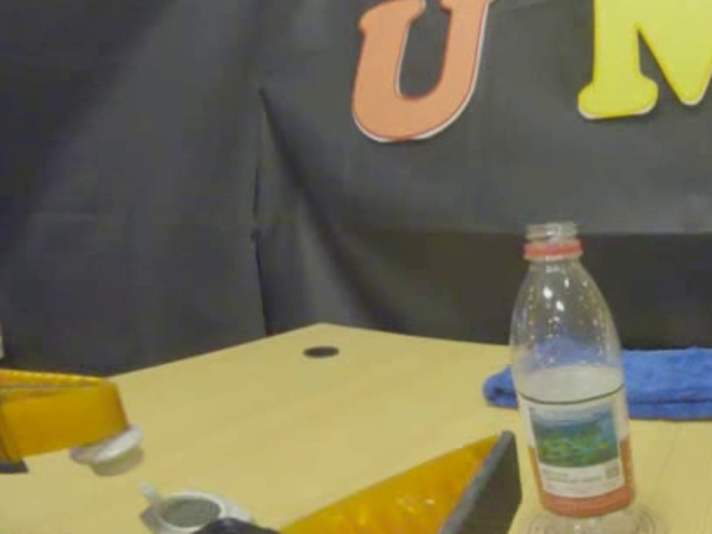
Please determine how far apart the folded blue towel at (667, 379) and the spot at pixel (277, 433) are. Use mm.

414

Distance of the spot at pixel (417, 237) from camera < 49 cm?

Nope.

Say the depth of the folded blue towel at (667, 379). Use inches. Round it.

19

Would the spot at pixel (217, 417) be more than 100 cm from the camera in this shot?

Nope.

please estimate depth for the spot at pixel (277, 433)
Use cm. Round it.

58

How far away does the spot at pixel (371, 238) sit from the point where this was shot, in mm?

1019

